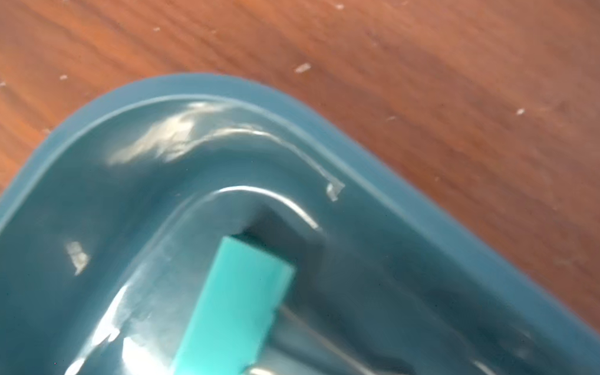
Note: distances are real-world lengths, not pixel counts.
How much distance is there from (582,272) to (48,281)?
0.566 feet

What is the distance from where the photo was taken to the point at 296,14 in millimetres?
156

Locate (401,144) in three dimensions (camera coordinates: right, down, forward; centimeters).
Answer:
(3.5, -1.4, 15.0)

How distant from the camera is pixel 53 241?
0.346ft

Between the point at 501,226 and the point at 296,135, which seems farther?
the point at 501,226

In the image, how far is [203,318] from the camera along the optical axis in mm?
129

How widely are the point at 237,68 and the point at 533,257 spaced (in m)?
0.121

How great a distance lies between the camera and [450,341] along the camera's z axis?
14.0 centimetres

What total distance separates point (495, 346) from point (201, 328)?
0.093 meters

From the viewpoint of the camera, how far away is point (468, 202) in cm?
14.8

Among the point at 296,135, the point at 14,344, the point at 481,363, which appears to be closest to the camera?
the point at 296,135

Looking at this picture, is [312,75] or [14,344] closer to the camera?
[14,344]

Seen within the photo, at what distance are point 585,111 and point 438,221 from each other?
0.099 m

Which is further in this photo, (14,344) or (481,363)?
(481,363)

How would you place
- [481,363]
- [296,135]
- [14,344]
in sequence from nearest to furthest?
1. [296,135]
2. [14,344]
3. [481,363]

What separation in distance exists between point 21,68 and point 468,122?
0.596ft

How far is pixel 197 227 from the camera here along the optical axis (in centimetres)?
14.7

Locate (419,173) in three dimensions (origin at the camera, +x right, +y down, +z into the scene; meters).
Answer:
(0.041, -0.005, 0.149)

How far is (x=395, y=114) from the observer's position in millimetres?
151

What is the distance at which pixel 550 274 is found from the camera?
14.5 cm

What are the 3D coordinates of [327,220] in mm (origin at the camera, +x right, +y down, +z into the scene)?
(9, 11, 143)

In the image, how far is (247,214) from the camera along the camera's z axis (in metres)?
0.147

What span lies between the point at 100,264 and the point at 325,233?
0.083m
